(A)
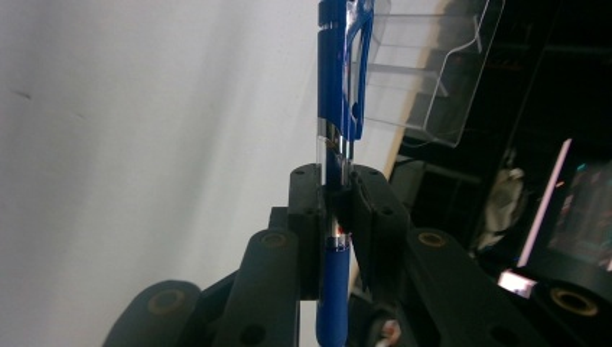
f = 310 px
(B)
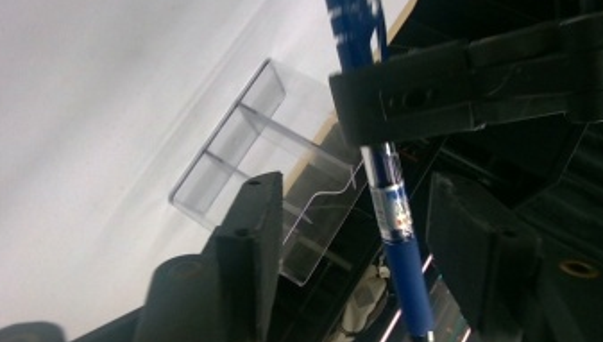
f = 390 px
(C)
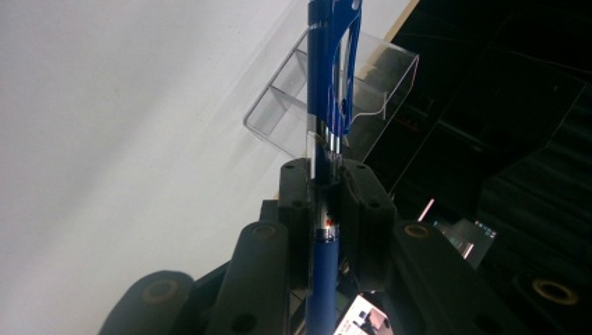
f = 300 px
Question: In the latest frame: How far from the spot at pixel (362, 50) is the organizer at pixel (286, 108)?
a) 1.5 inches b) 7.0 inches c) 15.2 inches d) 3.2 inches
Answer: d

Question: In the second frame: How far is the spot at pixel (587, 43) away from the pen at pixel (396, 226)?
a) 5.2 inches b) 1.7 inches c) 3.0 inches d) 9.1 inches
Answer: c

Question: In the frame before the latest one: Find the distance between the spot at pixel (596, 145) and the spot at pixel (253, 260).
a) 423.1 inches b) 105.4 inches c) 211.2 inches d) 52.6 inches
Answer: b

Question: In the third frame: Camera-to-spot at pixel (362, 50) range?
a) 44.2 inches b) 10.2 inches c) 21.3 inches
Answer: b

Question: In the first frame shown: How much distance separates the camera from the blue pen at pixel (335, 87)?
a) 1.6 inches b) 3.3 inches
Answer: b

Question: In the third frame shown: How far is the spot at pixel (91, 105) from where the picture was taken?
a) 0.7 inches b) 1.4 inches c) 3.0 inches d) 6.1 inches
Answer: d

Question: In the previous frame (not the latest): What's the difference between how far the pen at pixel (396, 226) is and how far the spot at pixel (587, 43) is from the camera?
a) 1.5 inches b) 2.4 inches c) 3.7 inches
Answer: b

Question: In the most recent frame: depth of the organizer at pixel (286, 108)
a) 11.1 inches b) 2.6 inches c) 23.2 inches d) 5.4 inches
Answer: a

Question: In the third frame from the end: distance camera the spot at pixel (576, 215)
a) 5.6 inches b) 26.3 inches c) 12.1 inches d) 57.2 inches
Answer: d

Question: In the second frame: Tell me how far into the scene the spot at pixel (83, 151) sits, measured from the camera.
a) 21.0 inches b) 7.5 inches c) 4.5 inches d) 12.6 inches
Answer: b

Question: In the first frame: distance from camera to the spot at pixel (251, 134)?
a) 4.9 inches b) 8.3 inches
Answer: b

